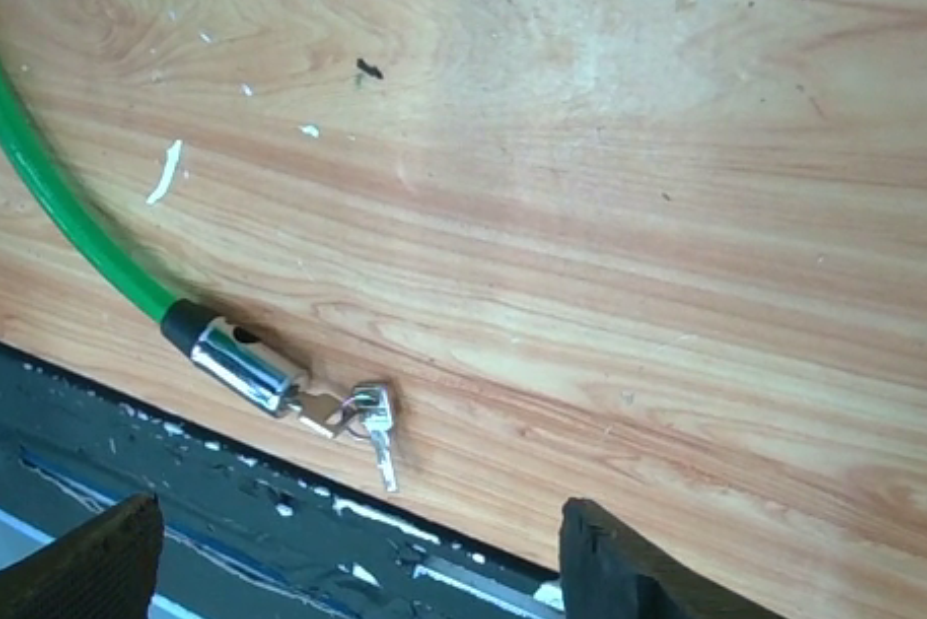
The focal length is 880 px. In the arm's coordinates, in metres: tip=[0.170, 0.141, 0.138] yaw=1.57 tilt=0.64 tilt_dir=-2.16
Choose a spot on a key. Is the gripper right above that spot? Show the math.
Key: at (370, 396)
Where the gripper would land: (616, 277)
Offset right in the picture ≈ -0.083 m
Offset up in the picture ≈ -0.064 m
Picture right, in the arm's axes = (cos(yaw), sin(yaw)) = (cos(1.57), sin(1.57)) = (0.001, 1.000)
Picture up, in the arm's axes = (-sin(yaw), cos(yaw)) = (-1.000, 0.001)
Move = offset right × picture right + offset up × picture up = -0.083 × (0.001, 1.000) + (-0.064) × (-1.000, 0.001) = (0.064, -0.083) m
Target = tip + move = (0.170, 0.141) + (0.064, -0.083) = (0.234, 0.058) m
Distance to move = √(0.064² + (-0.083)²) = 0.105 m
Lined up (within 0.02 m)? 0.105 ≥ 0.02, so no
